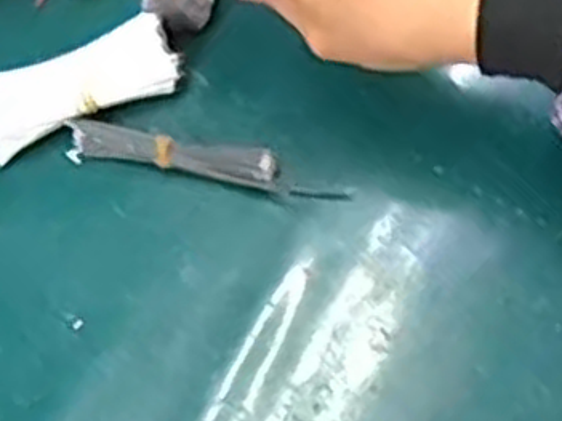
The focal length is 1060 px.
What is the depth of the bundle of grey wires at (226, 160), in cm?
45.3
